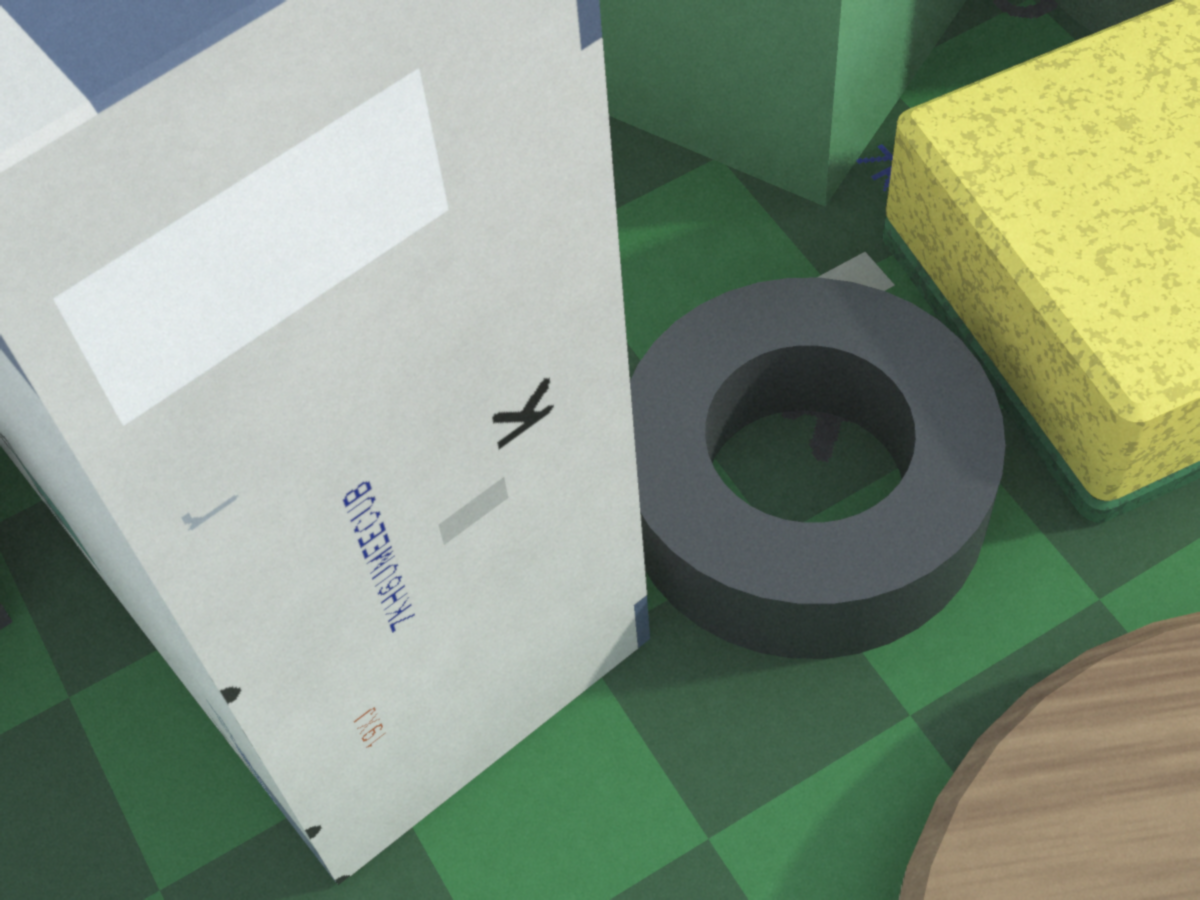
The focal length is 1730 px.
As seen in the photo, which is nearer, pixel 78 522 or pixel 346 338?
pixel 346 338

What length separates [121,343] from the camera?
14.2cm

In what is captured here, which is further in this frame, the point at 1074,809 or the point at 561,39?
the point at 1074,809

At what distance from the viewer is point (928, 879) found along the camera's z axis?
232 millimetres

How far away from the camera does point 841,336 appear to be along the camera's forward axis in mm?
273

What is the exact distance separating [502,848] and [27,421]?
0.106m

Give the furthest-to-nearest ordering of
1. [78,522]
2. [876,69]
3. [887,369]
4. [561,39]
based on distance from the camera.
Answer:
[876,69] > [887,369] > [78,522] > [561,39]

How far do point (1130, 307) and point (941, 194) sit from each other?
36 millimetres

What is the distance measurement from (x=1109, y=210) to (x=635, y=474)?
0.093m

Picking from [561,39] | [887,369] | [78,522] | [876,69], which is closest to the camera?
[561,39]

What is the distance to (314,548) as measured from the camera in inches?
7.24

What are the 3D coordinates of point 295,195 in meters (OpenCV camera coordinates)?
(-0.025, -0.021, 0.145)

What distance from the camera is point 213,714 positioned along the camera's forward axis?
24.4 centimetres

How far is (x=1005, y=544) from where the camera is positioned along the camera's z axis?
273mm

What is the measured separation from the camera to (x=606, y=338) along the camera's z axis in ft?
0.642

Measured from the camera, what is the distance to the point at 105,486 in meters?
0.153

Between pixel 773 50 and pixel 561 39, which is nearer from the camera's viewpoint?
pixel 561 39

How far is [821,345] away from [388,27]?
0.144m

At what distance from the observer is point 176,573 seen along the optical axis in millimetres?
170

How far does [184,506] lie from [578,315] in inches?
1.92

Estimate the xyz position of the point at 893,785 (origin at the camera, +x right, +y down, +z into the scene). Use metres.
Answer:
(0.043, 0.049, 0.254)

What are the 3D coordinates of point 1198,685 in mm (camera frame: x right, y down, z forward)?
(84, 33, 244)
